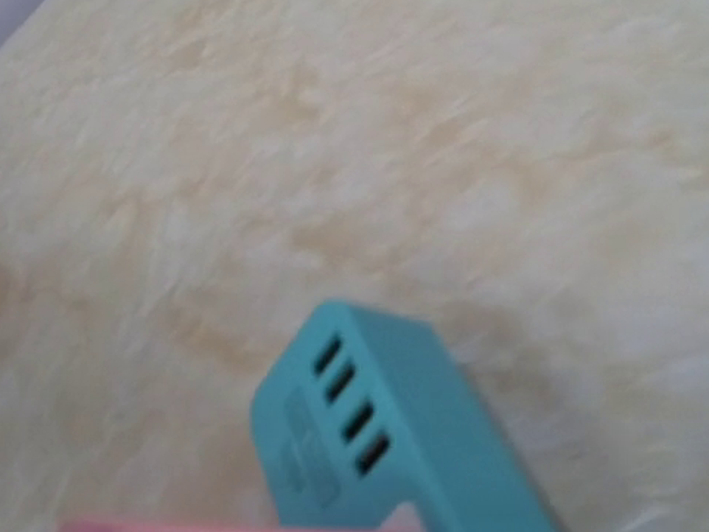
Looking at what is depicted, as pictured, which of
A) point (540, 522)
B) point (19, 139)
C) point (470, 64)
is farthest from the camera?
point (19, 139)

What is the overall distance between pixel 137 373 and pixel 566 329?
6.53 inches

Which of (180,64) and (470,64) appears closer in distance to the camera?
(470,64)

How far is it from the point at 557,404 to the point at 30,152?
15.47 inches

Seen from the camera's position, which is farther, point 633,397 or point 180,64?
point 180,64

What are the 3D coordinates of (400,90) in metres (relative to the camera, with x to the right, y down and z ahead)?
(0.018, -0.071, 0.301)

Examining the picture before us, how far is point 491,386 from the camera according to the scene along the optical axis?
0.670 feet

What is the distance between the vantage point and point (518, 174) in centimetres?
24.3

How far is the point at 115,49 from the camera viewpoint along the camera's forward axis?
486 mm

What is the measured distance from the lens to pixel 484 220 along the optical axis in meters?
0.239

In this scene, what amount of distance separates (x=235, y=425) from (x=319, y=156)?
11.6 cm

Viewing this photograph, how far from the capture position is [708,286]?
187mm

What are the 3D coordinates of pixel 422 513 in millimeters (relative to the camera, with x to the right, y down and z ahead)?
(13, 49, 145)

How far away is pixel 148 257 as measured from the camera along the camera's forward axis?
325 mm

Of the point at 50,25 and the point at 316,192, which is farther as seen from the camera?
the point at 50,25

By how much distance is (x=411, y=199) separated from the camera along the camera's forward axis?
261mm

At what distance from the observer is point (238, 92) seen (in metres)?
0.366

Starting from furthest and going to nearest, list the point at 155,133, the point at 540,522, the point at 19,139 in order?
the point at 19,139 > the point at 155,133 > the point at 540,522

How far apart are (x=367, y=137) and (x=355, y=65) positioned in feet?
0.167

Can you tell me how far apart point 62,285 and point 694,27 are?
29.5 cm

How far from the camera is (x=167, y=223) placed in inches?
13.05

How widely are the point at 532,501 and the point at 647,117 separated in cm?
13.6

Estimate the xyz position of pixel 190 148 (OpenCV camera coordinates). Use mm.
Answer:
(-79, -57, 359)
